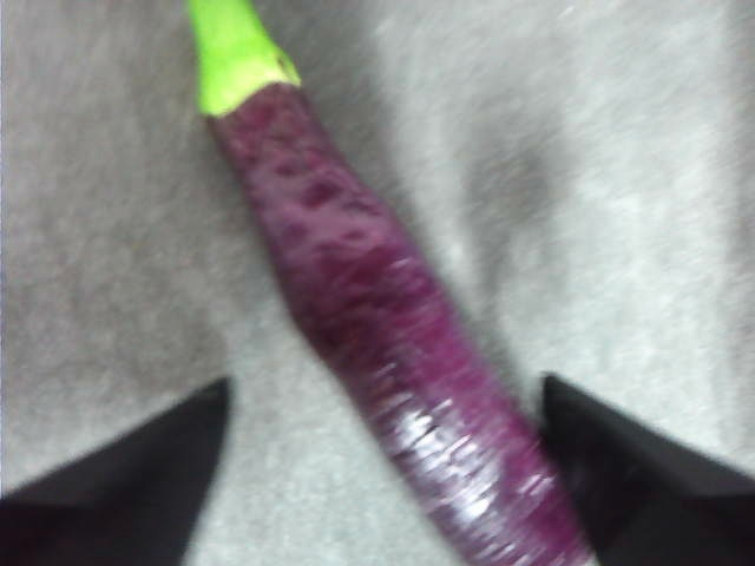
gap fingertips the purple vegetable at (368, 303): 27 mm
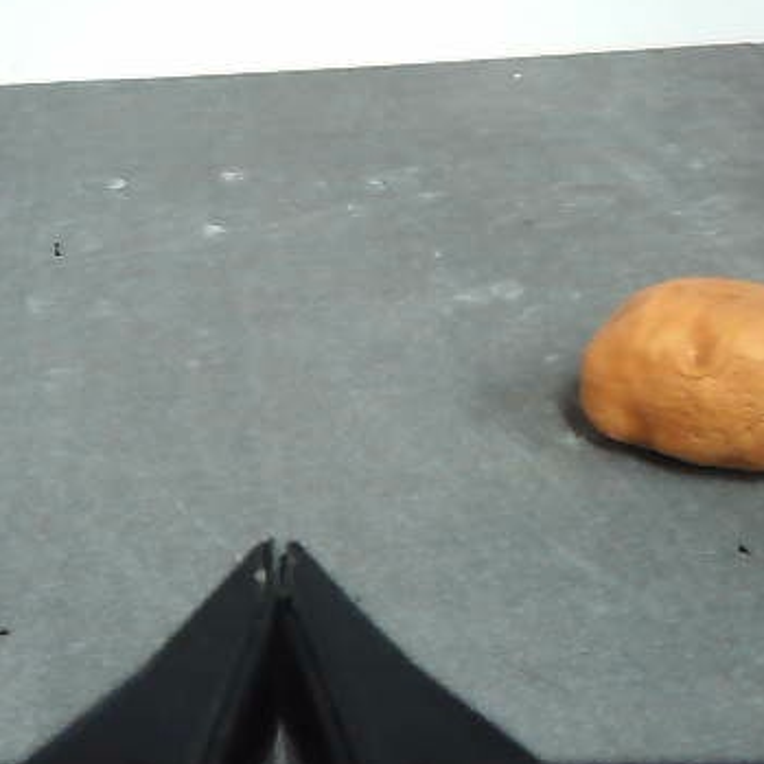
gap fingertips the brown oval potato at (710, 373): 217 mm
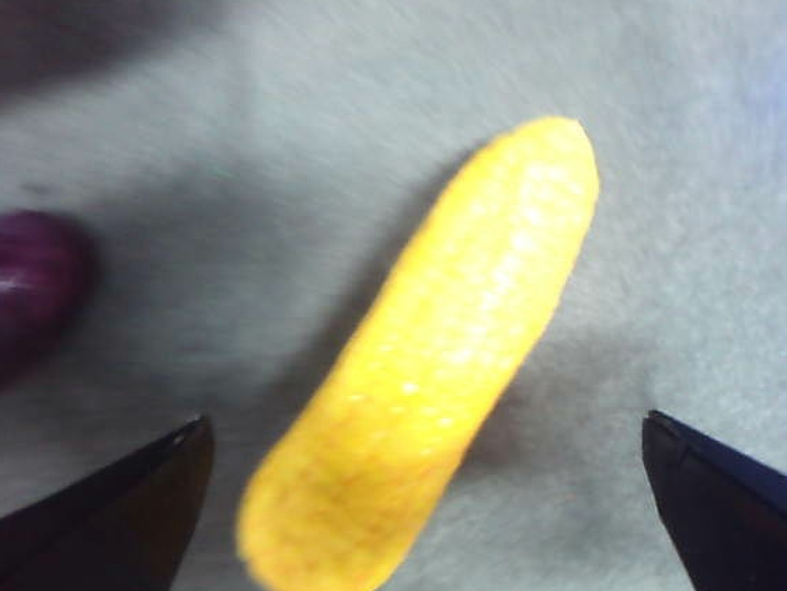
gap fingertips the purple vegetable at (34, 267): 125 mm
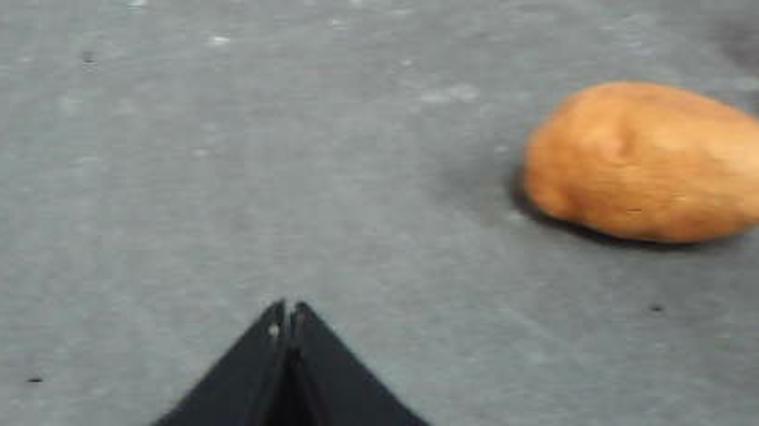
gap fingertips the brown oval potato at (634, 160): 215 mm
